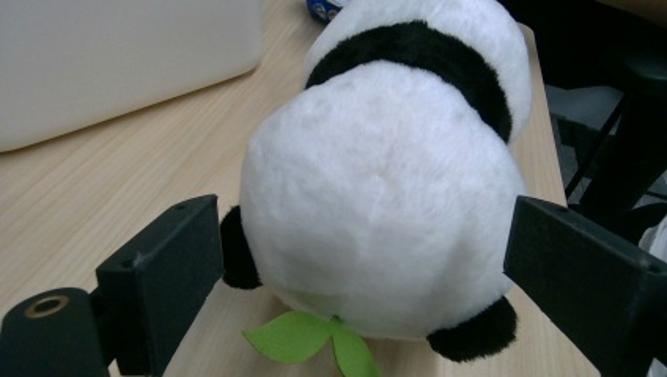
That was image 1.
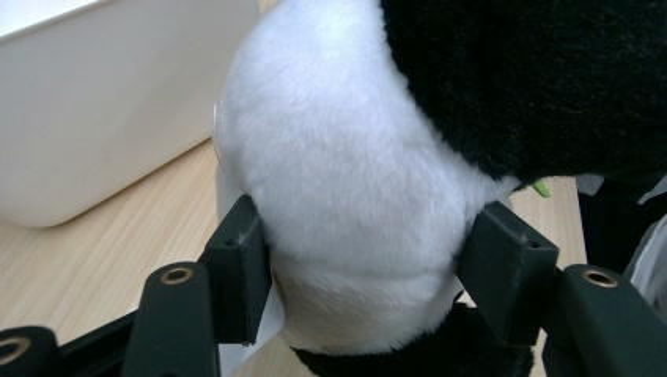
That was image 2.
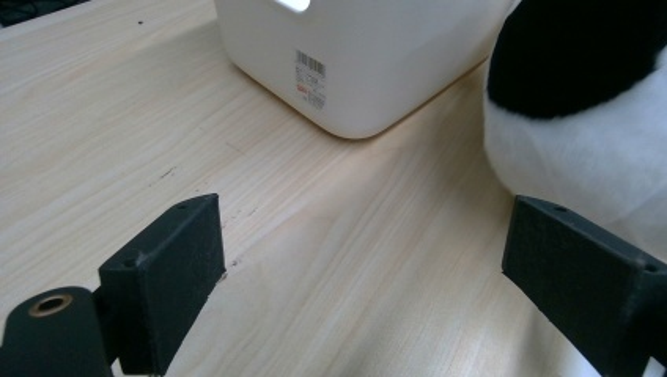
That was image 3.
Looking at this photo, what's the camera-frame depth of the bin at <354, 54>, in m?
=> About 0.189 metres.
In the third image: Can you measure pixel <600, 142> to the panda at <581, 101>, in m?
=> About 0.019 metres.
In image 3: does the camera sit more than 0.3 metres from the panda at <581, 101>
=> Nope.
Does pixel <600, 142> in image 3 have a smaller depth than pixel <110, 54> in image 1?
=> Yep.
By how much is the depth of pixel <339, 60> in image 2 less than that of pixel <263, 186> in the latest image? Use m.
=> 0.143 metres.
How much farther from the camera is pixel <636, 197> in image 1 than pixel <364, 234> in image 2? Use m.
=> 0.403 metres.
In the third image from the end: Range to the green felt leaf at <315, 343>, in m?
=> About 0.135 metres.
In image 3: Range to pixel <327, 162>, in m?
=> About 0.239 metres.
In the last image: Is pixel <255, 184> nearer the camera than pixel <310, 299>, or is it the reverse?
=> Pixel <310, 299>.
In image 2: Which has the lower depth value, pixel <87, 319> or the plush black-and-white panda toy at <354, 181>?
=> The plush black-and-white panda toy at <354, 181>.
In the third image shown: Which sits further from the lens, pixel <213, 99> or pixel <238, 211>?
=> Pixel <213, 99>.
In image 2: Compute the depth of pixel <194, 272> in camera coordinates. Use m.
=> About 0.066 metres.
